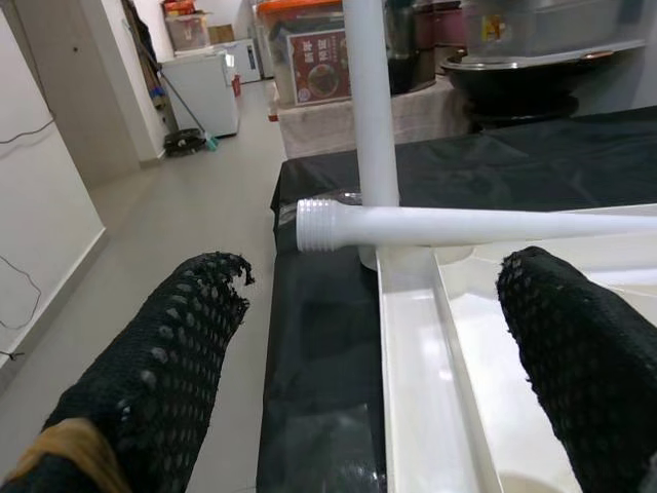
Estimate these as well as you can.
Q1. Looking at this photo, is pixel (284, 430) farther from the camera than pixel (459, 103)? Write 1 for yes and 0 for no.
A1. 0

Q2. Need depth of pixel (564, 236) from the camera. Give it in m. Use a full sentence.
A2. As far as I can tell, pixel (564, 236) is 0.371 m from the camera.

Q3. Measure how far pixel (384, 104) and pixel (284, 430) are from each other. Give it in m. Tell me briefly.
A3. Straight-line distance, pixel (384, 104) to pixel (284, 430): 0.253 m.

Q4. Taking 0.048 m as the threshold, is pixel (180, 425) beyond it from the camera? Write 1 for yes and 0 for no.
A4. 1

Q5. what is distance of pixel (586, 455) to the camera
Give it in m. Use a full sentence.
A5. Relative to the camera, pixel (586, 455) sits at a depth of 0.072 m.

Q6. Estimate how far from the lens pixel (555, 265) is. Give it in m. Use a full sentence.
A6. The z-distance from the camera to pixel (555, 265) is 0.088 m.

